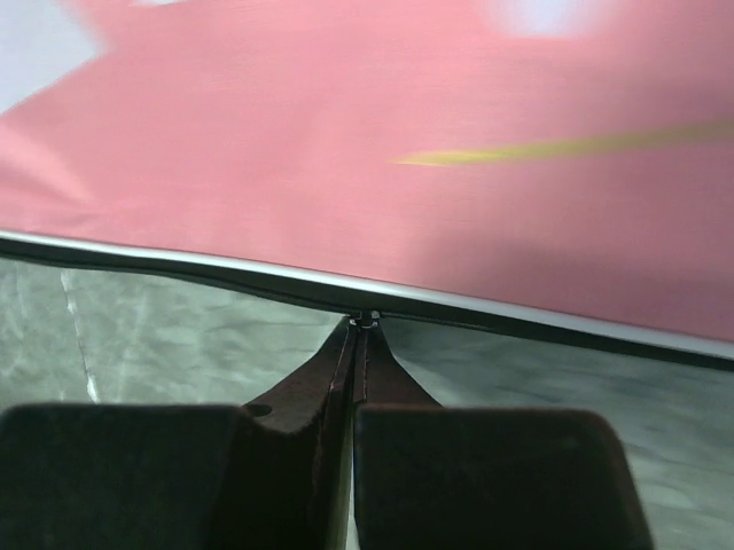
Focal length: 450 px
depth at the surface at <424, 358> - 147 mm.
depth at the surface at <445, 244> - 122 mm.
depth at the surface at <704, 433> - 120 mm.
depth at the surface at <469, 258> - 121 mm.
